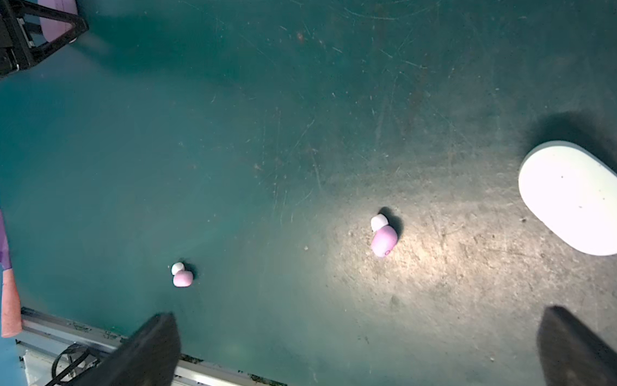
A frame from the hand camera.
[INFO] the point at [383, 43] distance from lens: 0.24 m
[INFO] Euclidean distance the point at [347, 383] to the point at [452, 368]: 0.10 m
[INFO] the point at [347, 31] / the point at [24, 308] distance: 0.74 m
